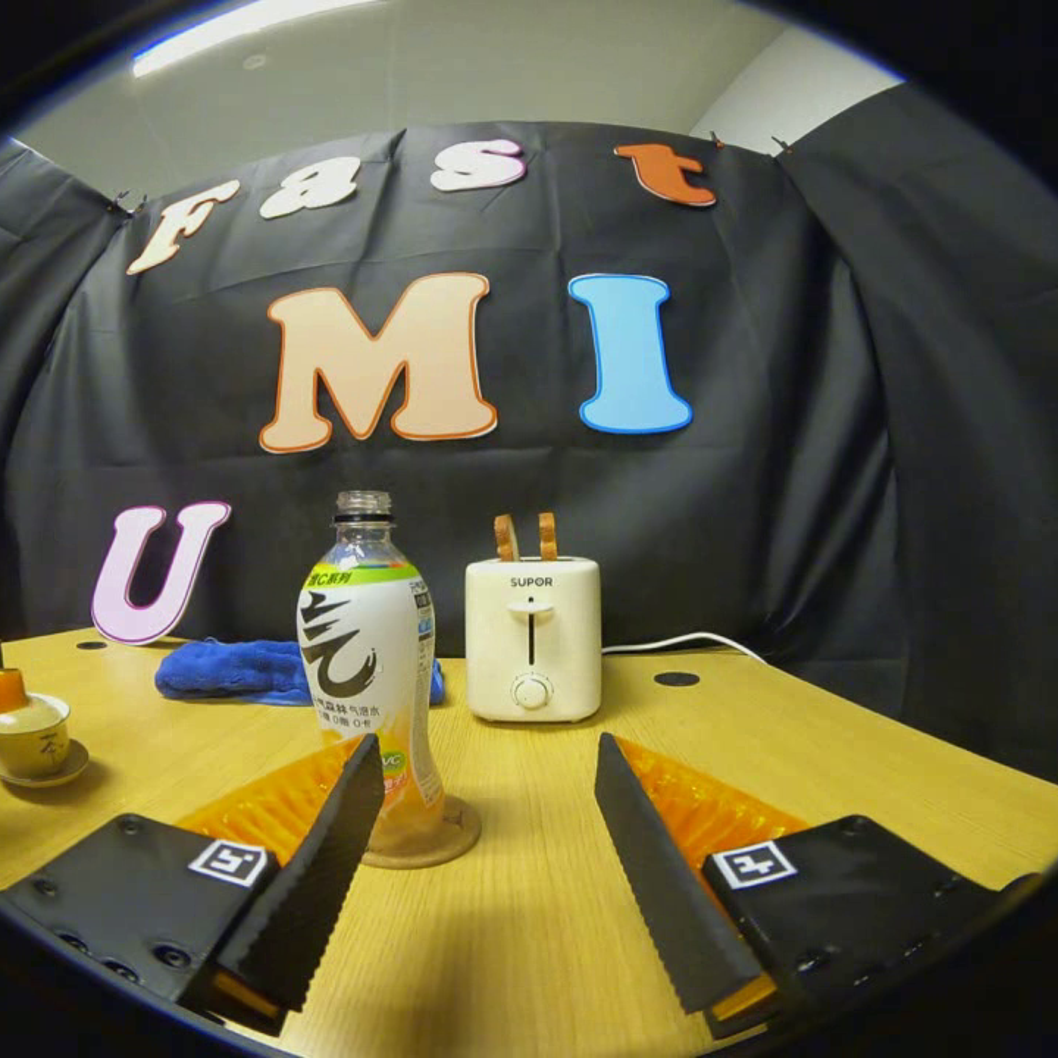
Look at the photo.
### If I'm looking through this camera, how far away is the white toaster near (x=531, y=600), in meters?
about 0.396 m

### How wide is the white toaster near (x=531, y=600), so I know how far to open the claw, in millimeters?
about 121 mm

